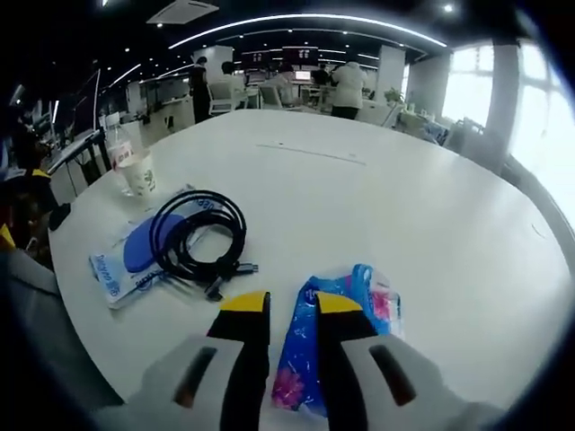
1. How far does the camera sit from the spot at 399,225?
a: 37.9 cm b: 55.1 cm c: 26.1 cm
c
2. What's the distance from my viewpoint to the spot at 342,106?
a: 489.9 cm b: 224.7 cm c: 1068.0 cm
b
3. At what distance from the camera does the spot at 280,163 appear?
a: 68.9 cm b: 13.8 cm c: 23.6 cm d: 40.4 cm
d
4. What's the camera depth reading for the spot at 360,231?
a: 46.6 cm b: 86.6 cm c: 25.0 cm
c
